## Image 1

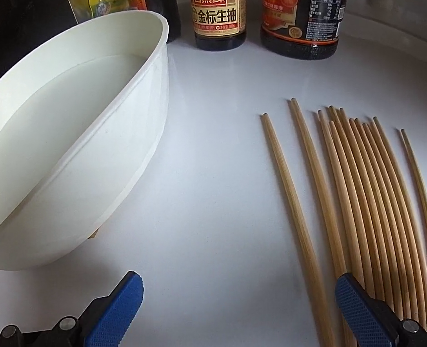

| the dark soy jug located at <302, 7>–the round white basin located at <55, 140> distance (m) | 0.27 |
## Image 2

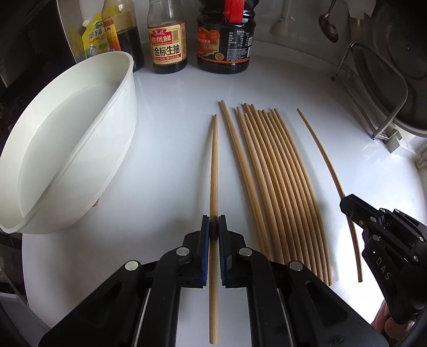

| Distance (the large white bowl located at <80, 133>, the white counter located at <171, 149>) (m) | 0.13 |
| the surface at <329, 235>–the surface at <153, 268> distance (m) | 0.18 |
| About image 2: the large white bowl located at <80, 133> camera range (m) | 0.16 |
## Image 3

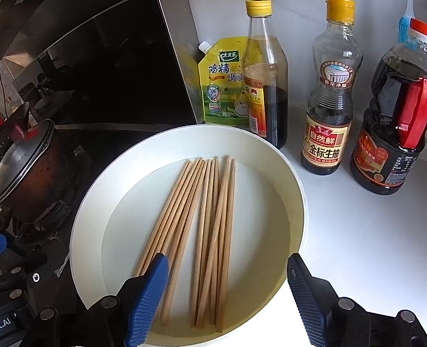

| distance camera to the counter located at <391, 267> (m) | 0.21 |
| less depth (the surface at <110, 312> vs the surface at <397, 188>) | surface at <110, 312> |
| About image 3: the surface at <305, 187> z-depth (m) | 0.32 |
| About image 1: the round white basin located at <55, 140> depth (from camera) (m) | 0.19 |
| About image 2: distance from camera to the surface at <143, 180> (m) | 0.16 |
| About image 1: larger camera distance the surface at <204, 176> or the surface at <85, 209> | surface at <204, 176> |
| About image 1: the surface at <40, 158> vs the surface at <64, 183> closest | surface at <64, 183> |
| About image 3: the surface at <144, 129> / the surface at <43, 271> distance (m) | 0.45 |
